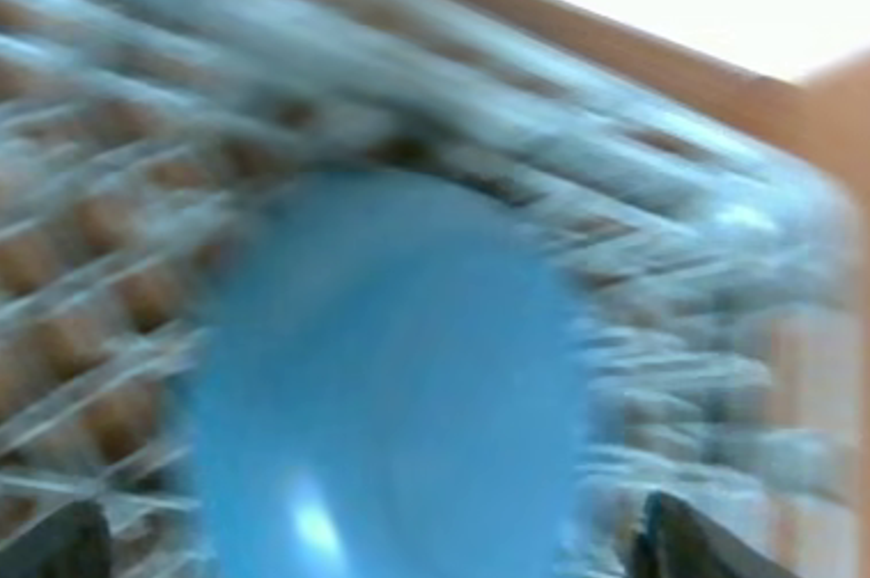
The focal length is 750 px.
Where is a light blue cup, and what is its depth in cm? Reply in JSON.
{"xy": [391, 418], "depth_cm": 25.6}
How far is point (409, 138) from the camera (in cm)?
36.9
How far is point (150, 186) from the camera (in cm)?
32.6
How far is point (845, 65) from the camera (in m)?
0.47
